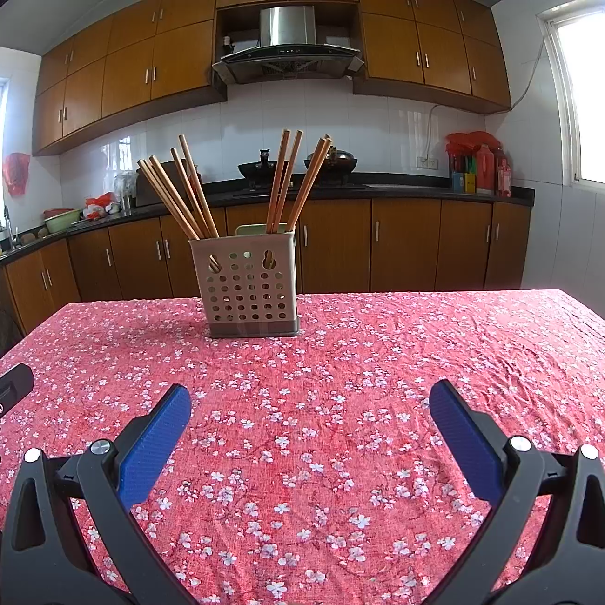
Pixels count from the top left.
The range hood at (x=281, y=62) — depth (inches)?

about 49.3 in

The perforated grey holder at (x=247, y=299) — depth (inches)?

about 14.5 in

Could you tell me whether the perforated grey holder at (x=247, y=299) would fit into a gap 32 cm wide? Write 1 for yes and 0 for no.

1

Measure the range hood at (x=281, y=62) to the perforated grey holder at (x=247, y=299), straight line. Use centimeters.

about 167.1 cm

